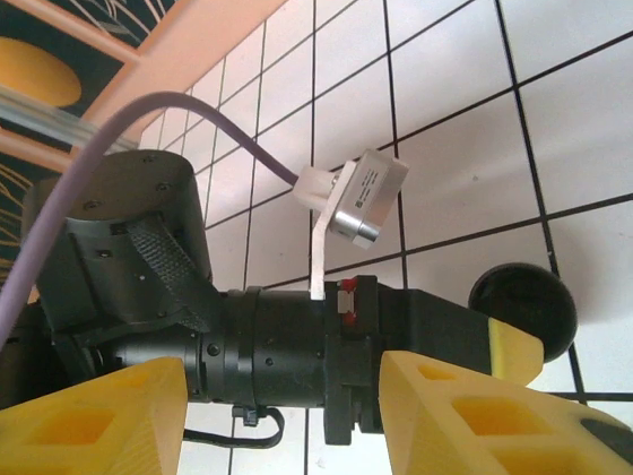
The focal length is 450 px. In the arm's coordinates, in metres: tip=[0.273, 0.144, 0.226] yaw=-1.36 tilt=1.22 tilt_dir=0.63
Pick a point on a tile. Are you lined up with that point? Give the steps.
Tile: at (569, 2)
Going straight down, the gripper lands at: (621, 440)
Offset right in the image ≈ 0.070 m (as if seen from straight overhead; perspective puts the point's pixel left of the landing spot)
Offset up in the image ≈ 0.257 m
Image right, in the arm's axes = (cos(yaw), sin(yaw)) = (cos(-1.36), sin(-1.36)) = (0.209, -0.978)
Image up, in the arm's axes = (-sin(yaw), cos(yaw)) = (0.978, 0.209)
Move = offset right · image right + offset up · image up = 0.070 · (0.209, -0.978) + 0.257 · (0.978, 0.209) = (0.266, -0.015) m
Goal = tip + move = (0.273, 0.144) + (0.266, -0.015) = (0.539, 0.129) m
Length of the move = √(0.266² + (-0.015)²) = 0.266 m
Lined up (within 0.02 m)? 0.266 ≥ 0.02, so no
